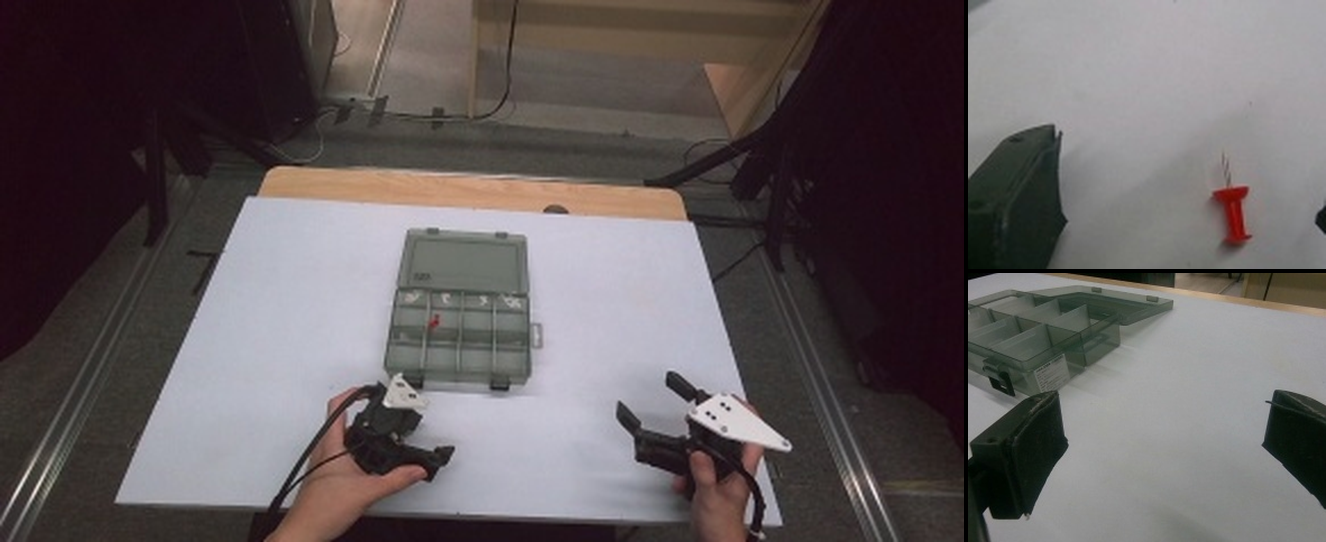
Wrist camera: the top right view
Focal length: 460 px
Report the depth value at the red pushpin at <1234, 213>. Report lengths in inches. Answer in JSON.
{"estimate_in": 4.4}
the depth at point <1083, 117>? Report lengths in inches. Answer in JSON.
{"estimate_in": 4.6}
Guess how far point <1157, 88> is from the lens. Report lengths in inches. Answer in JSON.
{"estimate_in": 4.9}
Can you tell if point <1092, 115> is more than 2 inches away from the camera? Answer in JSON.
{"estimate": true}
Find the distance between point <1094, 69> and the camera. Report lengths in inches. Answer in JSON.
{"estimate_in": 4.8}
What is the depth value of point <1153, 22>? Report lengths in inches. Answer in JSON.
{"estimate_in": 5.1}
